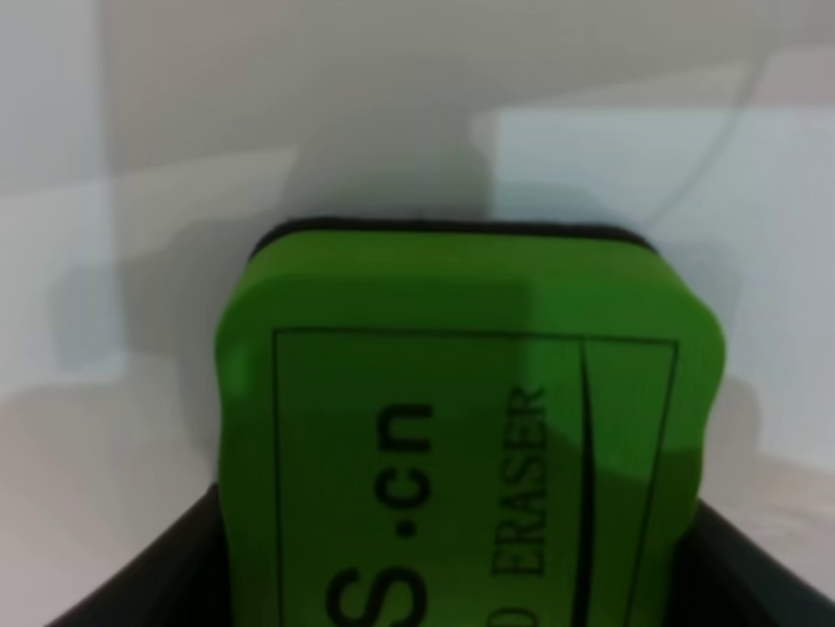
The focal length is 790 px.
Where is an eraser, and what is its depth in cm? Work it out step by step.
Pixel: (470, 431)
Edges: (222, 423), (706, 423)
Size in pixels = 706 − 222 = 484 px
Real size ≈ 5.3 cm
Distance = focal length × real size ÷ size in pixels = 790 × 5.3 ÷ 484 = 8.7 cm
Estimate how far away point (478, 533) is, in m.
0.09
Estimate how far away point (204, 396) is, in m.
0.11
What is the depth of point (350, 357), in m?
0.08
